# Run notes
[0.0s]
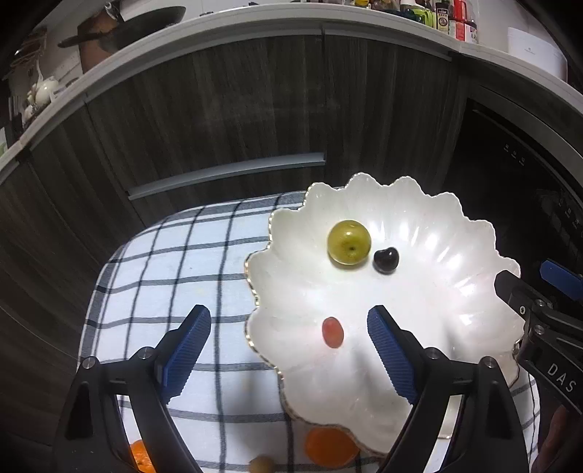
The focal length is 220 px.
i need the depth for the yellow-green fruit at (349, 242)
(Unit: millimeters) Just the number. 220
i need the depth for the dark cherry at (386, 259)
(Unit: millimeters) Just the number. 228
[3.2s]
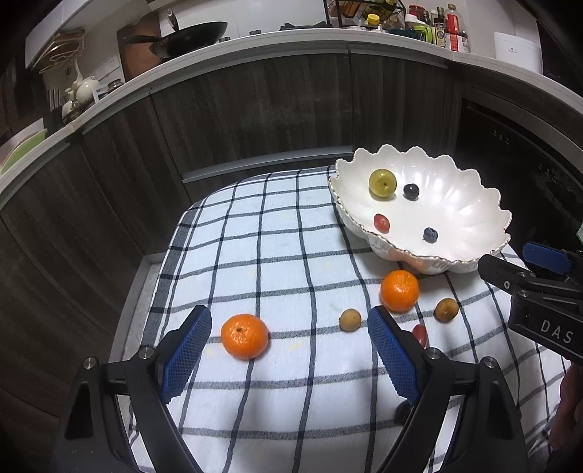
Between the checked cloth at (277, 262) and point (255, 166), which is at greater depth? point (255, 166)
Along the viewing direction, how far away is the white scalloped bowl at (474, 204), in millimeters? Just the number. 277
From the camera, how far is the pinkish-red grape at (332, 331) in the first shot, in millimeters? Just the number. 190
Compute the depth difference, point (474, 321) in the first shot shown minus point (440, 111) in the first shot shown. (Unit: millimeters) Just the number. -257
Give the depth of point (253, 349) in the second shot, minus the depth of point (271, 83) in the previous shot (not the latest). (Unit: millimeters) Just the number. -194
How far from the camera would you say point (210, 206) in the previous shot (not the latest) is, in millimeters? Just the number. 349
